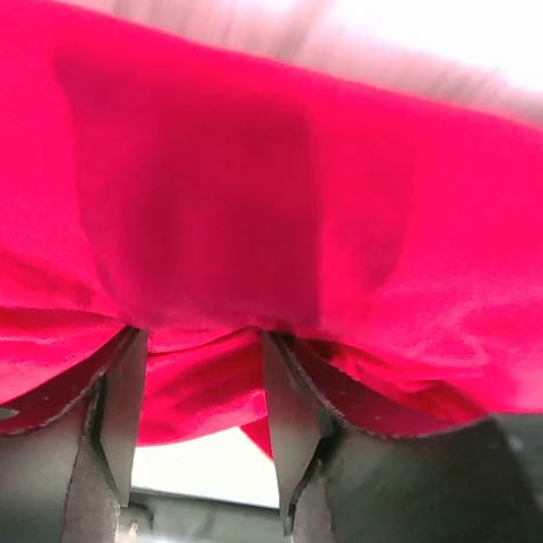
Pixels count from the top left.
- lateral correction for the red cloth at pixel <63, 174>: Left
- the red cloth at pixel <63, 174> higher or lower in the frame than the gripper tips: Higher
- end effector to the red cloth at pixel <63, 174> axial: 8 millimeters
